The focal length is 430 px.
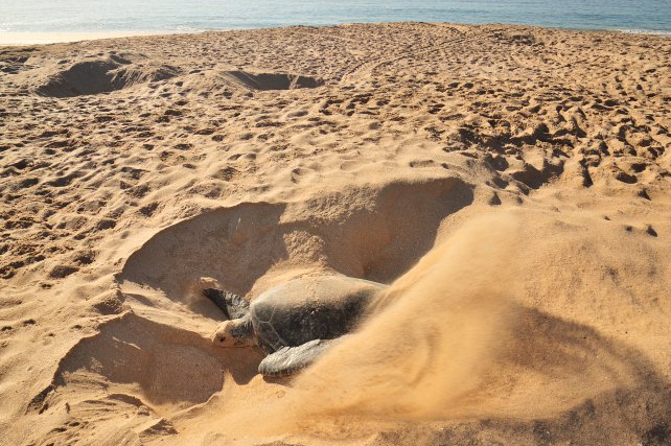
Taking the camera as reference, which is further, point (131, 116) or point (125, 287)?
point (131, 116)

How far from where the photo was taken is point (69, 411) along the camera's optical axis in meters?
2.39

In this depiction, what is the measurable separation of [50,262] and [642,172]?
5596mm

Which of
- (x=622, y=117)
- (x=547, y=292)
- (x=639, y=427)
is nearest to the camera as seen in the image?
(x=639, y=427)

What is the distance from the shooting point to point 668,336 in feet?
7.81

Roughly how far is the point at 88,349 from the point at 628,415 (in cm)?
310

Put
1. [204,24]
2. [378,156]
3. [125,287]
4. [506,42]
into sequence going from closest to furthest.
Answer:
[125,287] < [378,156] < [506,42] < [204,24]

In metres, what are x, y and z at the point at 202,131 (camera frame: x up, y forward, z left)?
(1.23, 5.84, 1.77)

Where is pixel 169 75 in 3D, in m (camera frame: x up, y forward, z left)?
(2.80, 8.35, 3.14)

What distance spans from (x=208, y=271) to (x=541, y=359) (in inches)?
103

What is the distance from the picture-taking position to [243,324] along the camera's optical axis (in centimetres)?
309

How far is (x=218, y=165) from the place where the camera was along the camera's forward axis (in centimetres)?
480

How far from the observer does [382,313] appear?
2.91 m

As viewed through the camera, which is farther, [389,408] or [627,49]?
[627,49]

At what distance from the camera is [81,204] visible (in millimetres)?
4331

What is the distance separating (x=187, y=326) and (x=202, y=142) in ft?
9.60

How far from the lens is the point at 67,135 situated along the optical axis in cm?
591

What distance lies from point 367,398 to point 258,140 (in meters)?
3.84

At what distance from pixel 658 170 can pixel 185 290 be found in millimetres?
4757

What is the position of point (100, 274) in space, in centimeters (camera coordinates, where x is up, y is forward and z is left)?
(-40, 345, 183)

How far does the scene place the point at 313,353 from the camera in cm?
277

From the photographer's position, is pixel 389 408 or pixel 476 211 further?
pixel 476 211

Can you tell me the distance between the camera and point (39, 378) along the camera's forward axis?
2597 mm
